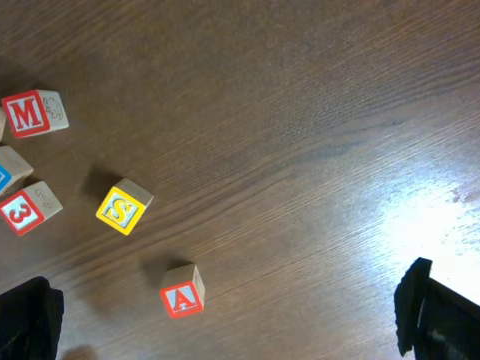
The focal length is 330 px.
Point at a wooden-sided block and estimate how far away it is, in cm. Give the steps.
Location: (182, 291)
Opposite edges: (176, 269), (189, 314)
Span in pixels = √((189 - 176)² + (314 - 269)²) = 47 px
Physical span ≈ 4.0 cm
Depth = focal length × physical span / span in pixels = 330 × 4.0 / 47 = 28.1 cm
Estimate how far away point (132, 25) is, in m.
0.254
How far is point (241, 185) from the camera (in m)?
0.280
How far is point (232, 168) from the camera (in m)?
0.277
